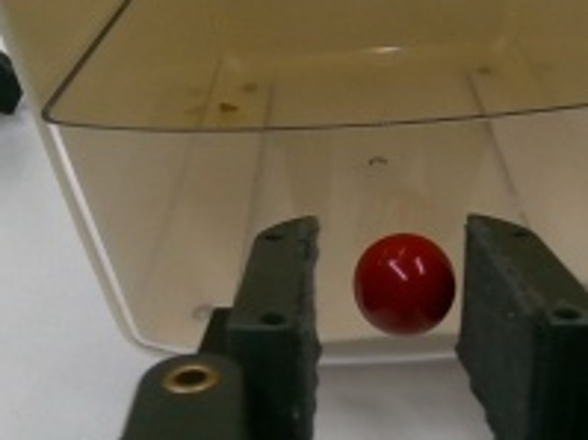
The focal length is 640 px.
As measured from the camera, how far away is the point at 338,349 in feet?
0.497

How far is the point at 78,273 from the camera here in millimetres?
208

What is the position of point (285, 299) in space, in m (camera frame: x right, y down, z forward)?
(-0.001, 0.010, 0.079)

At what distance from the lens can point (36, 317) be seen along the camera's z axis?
19.4 cm

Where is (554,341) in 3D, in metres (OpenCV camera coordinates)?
(0.029, 0.014, 0.070)

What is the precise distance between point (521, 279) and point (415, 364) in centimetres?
9.0

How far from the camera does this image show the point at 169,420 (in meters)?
0.063

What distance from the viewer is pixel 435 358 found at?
0.164m

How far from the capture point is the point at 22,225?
0.233 meters

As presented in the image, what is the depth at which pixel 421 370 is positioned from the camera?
0.162m

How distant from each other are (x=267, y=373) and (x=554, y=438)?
3.5cm

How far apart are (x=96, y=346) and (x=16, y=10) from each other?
4.09 inches

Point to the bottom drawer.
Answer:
(391,187)

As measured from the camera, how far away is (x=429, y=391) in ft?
0.515

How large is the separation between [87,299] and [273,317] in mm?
137
